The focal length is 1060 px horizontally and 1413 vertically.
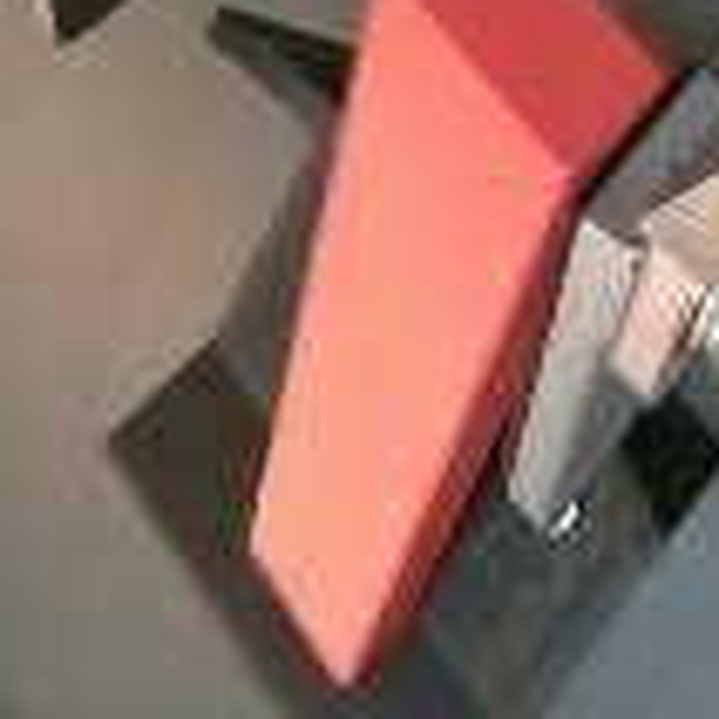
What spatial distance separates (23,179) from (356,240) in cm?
18.9

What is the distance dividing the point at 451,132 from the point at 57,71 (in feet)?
0.683

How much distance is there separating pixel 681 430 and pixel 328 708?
0.330ft

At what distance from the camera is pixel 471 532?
27.7 centimetres

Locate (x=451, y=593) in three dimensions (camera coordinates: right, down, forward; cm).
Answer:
(2.3, 4.6, 28.0)

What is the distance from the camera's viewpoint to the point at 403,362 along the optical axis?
0.648 ft

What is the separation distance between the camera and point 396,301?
7.54 inches

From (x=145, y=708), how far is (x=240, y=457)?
0.084m

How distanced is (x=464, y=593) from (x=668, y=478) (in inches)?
3.02

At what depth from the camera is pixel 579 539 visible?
26.4 centimetres

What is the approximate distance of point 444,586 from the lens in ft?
0.922

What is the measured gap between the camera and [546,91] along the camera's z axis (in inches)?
6.17

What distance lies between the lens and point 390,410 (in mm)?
207

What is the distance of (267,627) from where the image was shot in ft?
0.908

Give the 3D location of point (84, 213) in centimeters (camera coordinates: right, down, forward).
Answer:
(-8.9, -3.5, 33.4)

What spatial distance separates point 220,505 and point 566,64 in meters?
0.158

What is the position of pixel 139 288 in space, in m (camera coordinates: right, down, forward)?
(-0.069, -0.017, 0.327)

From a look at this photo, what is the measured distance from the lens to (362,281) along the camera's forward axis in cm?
19.7
